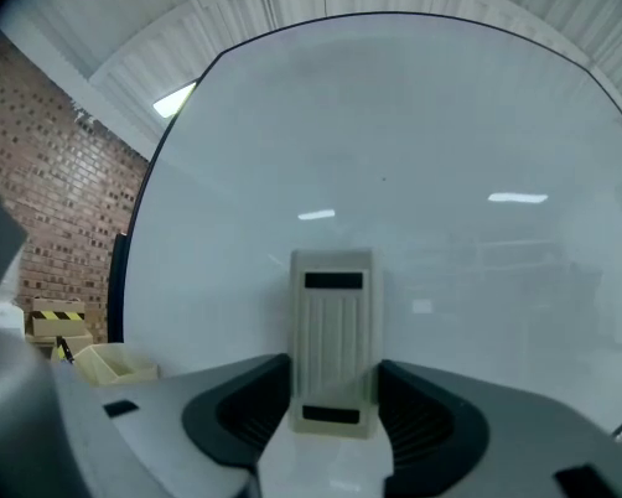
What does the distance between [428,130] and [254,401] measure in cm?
24.8

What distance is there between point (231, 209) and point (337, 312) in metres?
0.165

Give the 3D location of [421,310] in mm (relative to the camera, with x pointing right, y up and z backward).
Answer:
(82, -46, -120)

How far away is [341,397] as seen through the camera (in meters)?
0.080

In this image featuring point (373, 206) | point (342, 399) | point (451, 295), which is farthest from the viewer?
point (373, 206)

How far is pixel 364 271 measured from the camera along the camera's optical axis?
9.2 cm

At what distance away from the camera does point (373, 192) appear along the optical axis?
0.151 m

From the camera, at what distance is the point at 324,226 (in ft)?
0.521

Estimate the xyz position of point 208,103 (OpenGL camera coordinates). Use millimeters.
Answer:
(-212, 294, -306)

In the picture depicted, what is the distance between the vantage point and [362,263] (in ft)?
0.306

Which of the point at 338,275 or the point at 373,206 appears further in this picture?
the point at 373,206

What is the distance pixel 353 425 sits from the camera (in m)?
0.074

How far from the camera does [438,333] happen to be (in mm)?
112

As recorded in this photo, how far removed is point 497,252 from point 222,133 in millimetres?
363

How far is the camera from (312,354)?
3.51 inches

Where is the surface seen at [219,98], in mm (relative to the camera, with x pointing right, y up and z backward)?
(-183, 292, -296)

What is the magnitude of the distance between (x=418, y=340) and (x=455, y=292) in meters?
0.046

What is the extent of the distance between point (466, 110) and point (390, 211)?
16.8 cm

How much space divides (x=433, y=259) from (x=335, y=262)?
0.280 ft

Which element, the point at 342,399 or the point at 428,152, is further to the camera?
the point at 428,152

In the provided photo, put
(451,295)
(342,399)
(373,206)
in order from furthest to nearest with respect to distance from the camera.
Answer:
(373,206), (451,295), (342,399)

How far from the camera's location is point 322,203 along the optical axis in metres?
0.164
